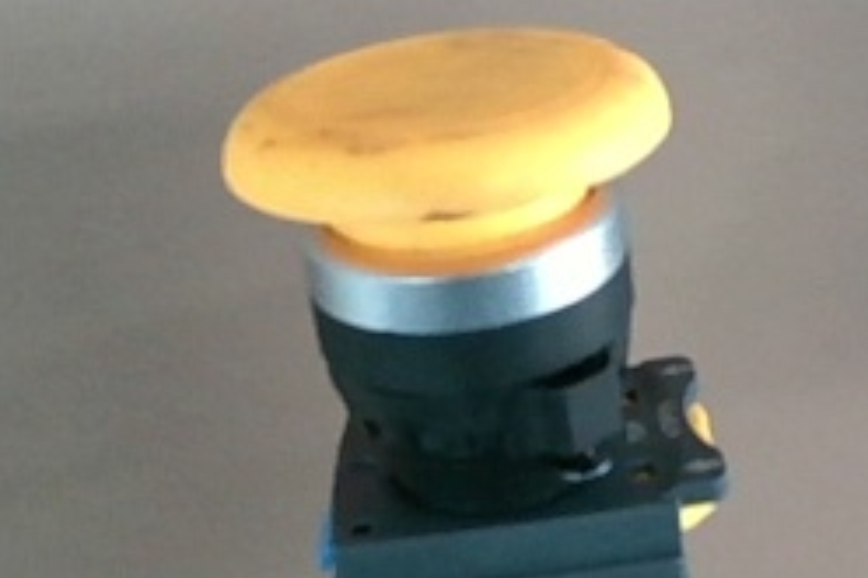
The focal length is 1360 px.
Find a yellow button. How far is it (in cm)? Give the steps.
Location: (442, 124)
Edges: (225, 141), (663, 141)
Span in the image = 663 − 225 = 438 px
True span ≈ 3.7 cm
Depth = focal length × true span ÷ span in the image = 1360 × 3.7 ÷ 438 = 11.5 cm
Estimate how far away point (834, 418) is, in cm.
28.6
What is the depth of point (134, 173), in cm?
25.3
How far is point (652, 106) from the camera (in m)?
0.121
